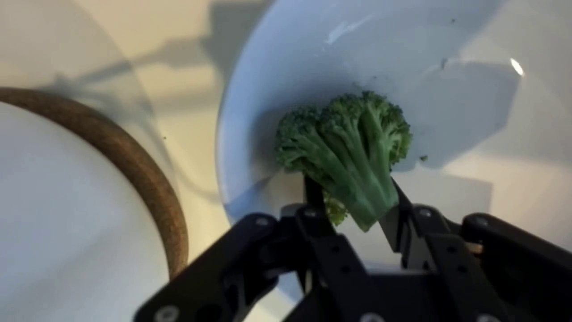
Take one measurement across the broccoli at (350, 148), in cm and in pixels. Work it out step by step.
Real span ~ 5.9 cm
Opposite edges: (311, 106), (398, 200)
Span in pixels = sqrt((398 - 311)**2 + (200 - 106)**2) = 128 px
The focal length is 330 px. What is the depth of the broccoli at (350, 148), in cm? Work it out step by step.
Distance = focal length * real span / span in pixels = 330 * 5.9 / 128 = 15.2 cm
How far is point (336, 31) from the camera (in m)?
0.150
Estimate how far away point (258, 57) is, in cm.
12.4
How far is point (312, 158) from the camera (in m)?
0.149
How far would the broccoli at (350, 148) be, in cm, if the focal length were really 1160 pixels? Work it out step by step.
Distance = focal length * real span / span in pixels = 1160 * 5.9 / 128 = 53.5 cm
